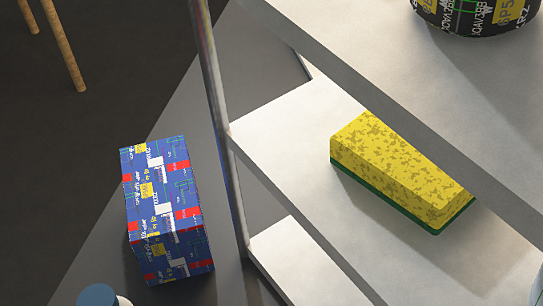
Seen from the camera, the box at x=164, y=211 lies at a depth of 572 mm.
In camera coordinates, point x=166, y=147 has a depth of 627 mm.
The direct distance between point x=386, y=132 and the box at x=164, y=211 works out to 232 mm.
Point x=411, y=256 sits 402 mm from the camera.
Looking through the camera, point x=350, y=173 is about 447 mm away.
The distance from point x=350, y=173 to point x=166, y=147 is 243 mm.
